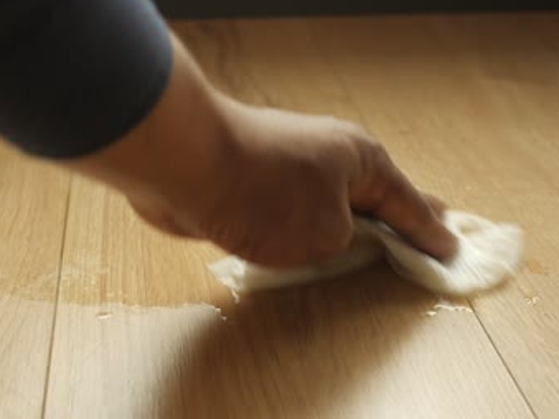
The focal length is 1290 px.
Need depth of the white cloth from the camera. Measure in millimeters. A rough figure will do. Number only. 705
